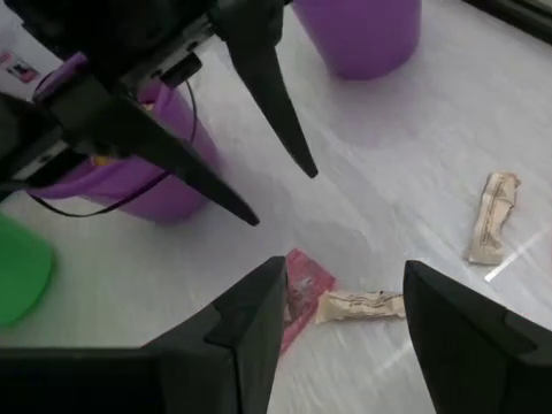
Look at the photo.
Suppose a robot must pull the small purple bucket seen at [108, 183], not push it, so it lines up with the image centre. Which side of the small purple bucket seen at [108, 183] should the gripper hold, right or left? Right
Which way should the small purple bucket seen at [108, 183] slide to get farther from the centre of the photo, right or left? Left
